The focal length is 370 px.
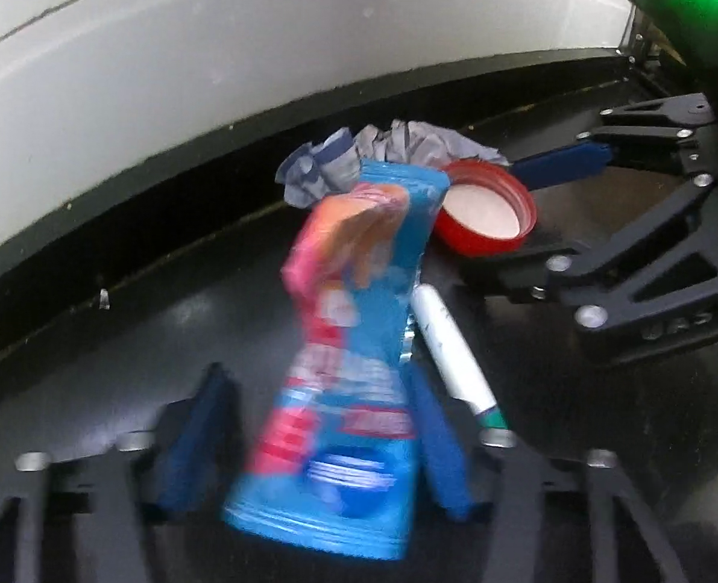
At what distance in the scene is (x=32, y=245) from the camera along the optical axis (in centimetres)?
9.5

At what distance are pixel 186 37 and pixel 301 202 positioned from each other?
8.0 centimetres

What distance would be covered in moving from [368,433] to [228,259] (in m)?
0.093

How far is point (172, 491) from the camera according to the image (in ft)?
0.198

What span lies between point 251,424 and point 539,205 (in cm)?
18.1

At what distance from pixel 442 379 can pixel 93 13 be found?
166 mm

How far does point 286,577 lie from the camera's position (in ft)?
0.293

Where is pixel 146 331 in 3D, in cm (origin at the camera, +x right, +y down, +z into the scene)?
(-8.3, 1.7, 12.8)

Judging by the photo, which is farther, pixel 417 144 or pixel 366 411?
pixel 417 144

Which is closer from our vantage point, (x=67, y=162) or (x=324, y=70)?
(x=67, y=162)

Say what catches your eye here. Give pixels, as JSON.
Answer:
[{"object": "blue snack wrapper", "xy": [354, 367]}]

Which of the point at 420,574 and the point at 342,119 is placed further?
the point at 342,119

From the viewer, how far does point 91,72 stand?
77 millimetres

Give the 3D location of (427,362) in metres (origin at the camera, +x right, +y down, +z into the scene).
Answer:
(0.025, 0.026, 0.132)

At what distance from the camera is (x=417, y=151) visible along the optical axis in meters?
0.157

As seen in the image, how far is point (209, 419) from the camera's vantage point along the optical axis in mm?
89

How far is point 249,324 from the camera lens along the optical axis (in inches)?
5.32

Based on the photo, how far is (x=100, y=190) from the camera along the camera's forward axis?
0.350ft
